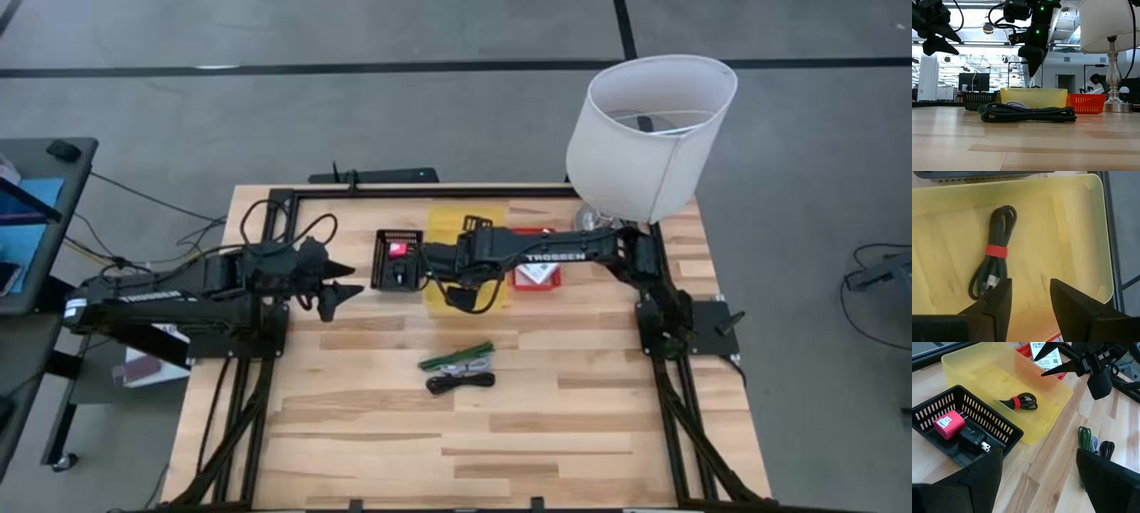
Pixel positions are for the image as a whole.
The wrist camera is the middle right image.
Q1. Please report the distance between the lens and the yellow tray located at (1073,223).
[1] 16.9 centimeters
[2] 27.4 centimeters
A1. 2

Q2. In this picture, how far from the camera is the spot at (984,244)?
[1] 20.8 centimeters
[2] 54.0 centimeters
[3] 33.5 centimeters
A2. 1

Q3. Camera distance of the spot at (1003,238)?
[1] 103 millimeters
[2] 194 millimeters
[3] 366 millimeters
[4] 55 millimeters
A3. 2

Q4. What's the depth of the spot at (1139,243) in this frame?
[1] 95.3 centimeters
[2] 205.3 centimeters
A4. 2

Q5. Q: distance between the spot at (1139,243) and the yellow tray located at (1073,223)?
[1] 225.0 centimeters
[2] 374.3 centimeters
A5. 1

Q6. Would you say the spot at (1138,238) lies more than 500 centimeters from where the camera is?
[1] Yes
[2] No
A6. 2

